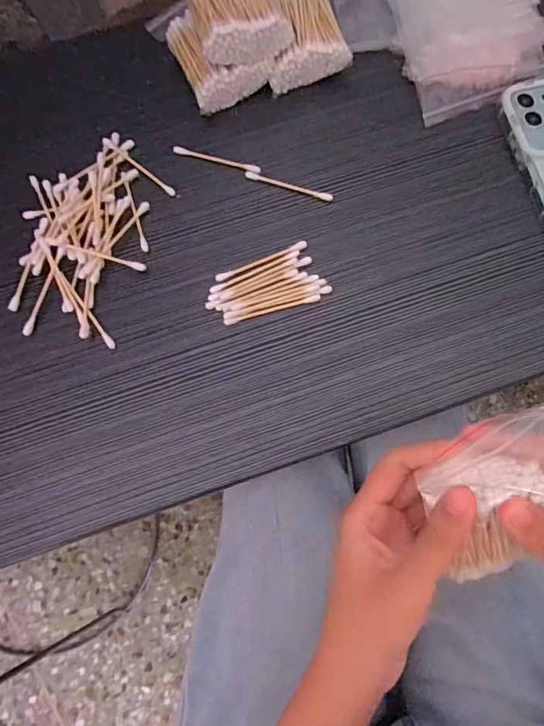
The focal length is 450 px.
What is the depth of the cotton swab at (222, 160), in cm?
34.6
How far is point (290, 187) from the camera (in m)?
0.341
